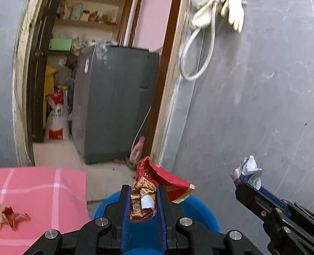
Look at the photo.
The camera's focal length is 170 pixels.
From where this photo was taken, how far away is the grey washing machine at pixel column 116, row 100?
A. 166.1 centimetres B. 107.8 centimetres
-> B
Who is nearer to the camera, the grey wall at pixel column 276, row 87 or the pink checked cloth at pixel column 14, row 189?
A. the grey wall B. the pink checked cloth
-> B
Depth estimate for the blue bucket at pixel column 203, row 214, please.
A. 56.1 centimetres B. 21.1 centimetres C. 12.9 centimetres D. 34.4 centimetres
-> D
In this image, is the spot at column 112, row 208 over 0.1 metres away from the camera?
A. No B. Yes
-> A
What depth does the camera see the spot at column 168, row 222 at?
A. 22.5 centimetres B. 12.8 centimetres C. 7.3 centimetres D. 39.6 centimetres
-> C
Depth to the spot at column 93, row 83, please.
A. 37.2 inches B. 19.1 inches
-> A
